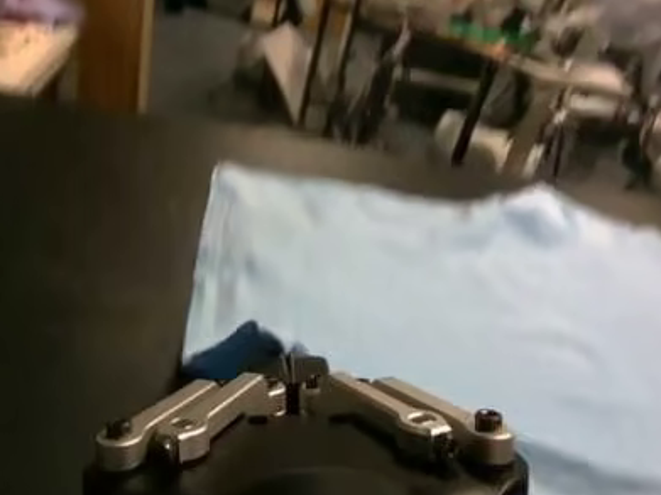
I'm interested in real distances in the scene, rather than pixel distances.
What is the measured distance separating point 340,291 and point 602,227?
40.4 cm

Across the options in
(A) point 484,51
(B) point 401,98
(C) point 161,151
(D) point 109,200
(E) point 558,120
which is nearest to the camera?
(D) point 109,200

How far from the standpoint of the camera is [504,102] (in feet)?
10.399

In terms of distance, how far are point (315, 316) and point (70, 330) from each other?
0.538 feet

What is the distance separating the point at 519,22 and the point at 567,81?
1389 millimetres

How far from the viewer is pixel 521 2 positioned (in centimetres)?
283.7

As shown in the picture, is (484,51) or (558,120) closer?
(484,51)

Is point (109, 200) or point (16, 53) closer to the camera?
point (109, 200)

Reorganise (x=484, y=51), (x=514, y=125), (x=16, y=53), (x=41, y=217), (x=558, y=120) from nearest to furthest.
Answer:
(x=41, y=217), (x=16, y=53), (x=484, y=51), (x=558, y=120), (x=514, y=125)

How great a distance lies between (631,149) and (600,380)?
1.991m

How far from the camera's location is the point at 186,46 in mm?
4254

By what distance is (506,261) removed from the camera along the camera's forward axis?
0.550 metres

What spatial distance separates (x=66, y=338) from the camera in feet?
1.017

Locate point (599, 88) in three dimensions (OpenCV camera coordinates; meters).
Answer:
(0.777, -0.465, 1.705)

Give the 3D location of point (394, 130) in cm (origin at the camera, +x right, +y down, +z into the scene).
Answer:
(40.2, -75.1, 363.3)

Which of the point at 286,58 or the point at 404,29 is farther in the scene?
the point at 286,58

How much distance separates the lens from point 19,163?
1.549 feet

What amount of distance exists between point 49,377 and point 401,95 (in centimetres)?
408.5

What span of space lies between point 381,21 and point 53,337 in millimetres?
2226

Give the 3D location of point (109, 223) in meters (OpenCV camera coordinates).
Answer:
(-0.177, -0.019, 0.427)

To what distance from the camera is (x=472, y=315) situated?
0.454 meters

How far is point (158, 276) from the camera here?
386 millimetres

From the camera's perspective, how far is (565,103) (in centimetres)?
218.8
